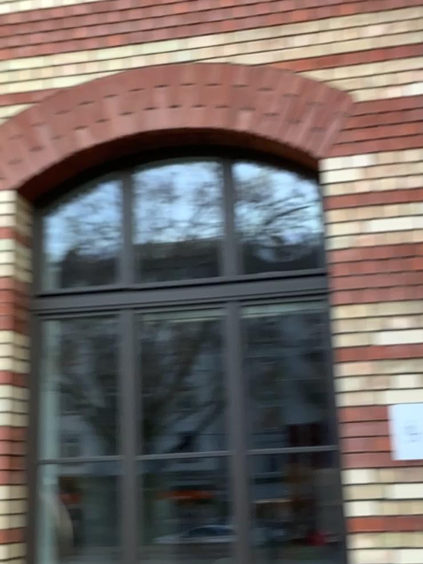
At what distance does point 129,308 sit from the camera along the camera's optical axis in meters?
4.93

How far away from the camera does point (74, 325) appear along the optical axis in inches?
195

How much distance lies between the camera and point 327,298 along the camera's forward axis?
461 centimetres

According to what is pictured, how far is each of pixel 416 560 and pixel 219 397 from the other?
1.26m

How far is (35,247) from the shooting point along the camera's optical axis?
16.2ft

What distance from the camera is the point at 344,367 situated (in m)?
4.46

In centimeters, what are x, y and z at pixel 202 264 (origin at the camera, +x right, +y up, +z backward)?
(-5, 9, -499)

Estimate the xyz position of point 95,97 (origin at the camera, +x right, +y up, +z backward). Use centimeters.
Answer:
(-63, 100, -495)

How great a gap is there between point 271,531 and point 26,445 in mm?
1298

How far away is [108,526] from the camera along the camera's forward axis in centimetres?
471

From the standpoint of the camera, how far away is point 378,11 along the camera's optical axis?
475 centimetres

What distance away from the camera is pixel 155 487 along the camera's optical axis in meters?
4.74

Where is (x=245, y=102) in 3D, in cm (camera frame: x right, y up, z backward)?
(18, 95, -479)

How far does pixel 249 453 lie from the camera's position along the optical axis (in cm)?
472
